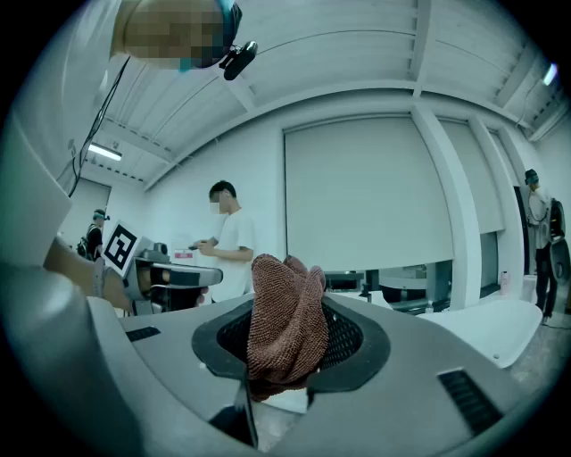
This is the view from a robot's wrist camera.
How far do you reckon pixel (404, 147) is from the cloth at (287, 307)? About 162.0cm
camera to the cloth at (287, 307) distance pls About 8.0cm
Find the real distance, not the image one, between pixel (202, 155) and pixel (295, 182). About 160.8cm
distance from camera to pixel (307, 172)? About 126.6cm
What depth does the camera see pixel (257, 328) at? About 6.8cm
Depth of pixel (295, 182) from the viewer? About 130.0cm
depth of pixel (404, 147) About 94.0cm
Estimate how far from the lens pixel (276, 178) is. About 118.9cm
